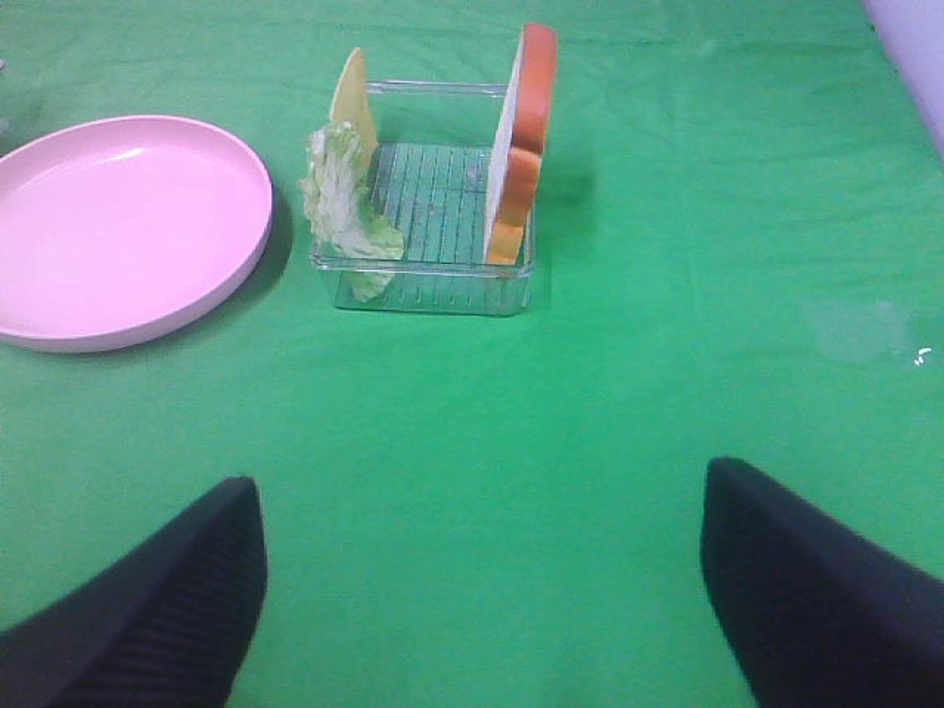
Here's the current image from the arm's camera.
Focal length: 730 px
1. If the lettuce were slid left in the camera's view with the gripper held still, would the two get closer?
No
2. Gripper's trailing side when heading for the lettuce, camera view: left or right?
Right
